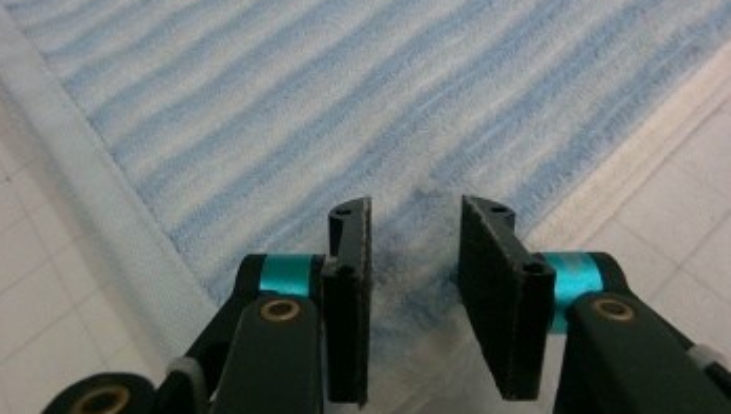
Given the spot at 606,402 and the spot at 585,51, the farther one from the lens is the spot at 585,51.
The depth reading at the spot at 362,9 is 15.8 cm.
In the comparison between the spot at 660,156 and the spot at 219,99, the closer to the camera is the spot at 660,156.
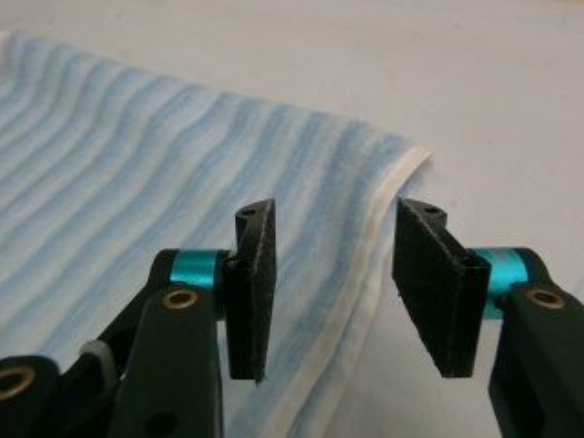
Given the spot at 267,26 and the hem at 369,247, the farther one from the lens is the spot at 267,26.
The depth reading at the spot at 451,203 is 15.4 cm.
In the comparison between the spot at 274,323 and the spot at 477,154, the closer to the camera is the spot at 274,323.
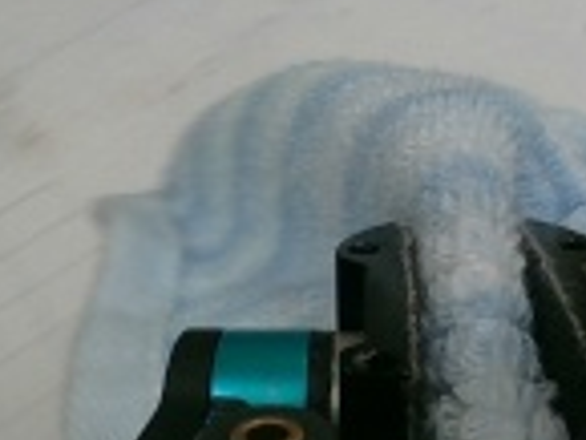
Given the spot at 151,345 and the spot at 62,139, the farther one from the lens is the spot at 62,139.
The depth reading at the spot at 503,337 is 9.6 cm.
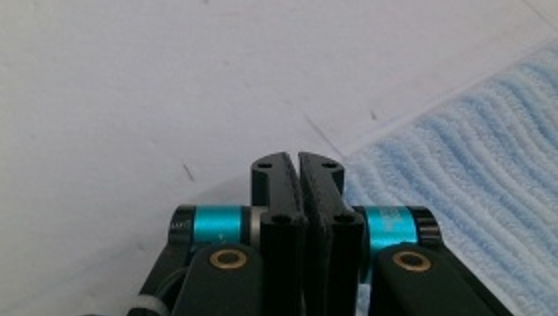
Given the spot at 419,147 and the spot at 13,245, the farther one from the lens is the spot at 419,147.
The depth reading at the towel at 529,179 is 14.8 cm.
